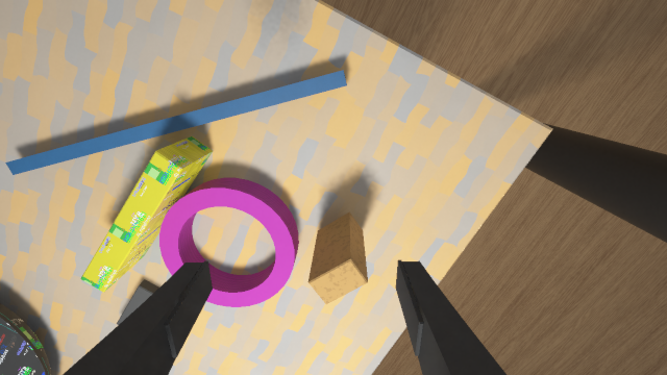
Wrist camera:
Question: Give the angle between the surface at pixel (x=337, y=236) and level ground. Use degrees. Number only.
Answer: 90

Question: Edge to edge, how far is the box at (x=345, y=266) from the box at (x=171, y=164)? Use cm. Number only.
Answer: 10.3

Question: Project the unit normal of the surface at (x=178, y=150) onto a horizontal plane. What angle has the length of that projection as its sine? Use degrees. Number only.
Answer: 90

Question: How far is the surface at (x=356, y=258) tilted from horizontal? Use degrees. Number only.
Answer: 89

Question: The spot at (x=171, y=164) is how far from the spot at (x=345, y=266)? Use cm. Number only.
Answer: 12.4

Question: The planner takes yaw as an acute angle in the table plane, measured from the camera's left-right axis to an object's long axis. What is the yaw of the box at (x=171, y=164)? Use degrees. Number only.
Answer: 52

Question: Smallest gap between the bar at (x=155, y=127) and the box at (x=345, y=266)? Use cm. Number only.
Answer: 9.5

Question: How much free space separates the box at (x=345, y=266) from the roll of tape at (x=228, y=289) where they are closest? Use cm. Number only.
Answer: 1.6

